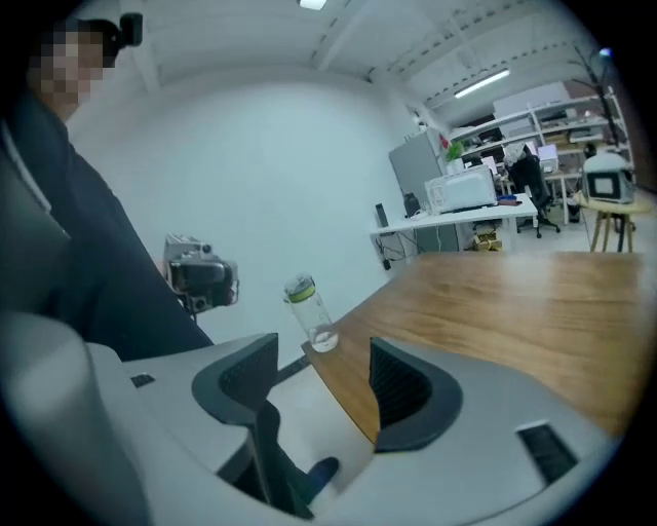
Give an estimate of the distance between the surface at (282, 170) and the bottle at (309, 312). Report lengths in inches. around 43.7 inches
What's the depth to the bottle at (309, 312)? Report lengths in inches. around 11.9 inches
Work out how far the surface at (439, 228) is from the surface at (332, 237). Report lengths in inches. around 45.2 inches
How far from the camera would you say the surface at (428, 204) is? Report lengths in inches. around 43.4 inches
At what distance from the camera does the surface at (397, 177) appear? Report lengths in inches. around 61.6 inches
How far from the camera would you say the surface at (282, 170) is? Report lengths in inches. around 40.7 inches
